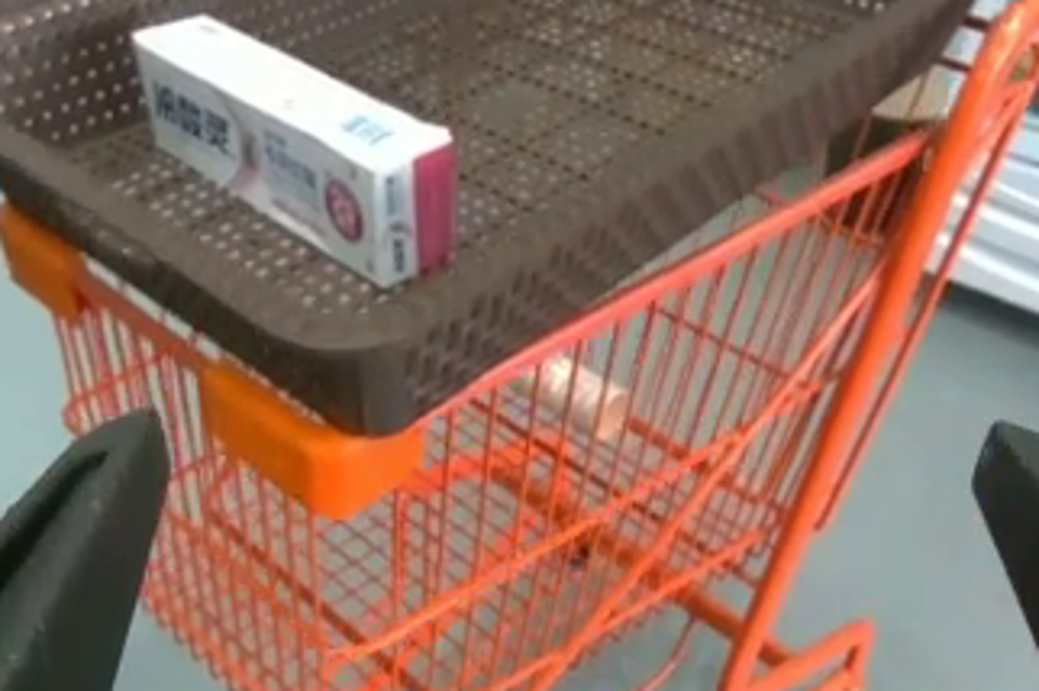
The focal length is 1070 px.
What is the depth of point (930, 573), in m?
1.419
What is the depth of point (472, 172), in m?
0.519
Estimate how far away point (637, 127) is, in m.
0.546
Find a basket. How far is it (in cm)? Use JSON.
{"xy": [543, 321], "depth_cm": 39.7}
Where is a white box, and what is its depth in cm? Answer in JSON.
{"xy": [295, 146], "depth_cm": 43.2}
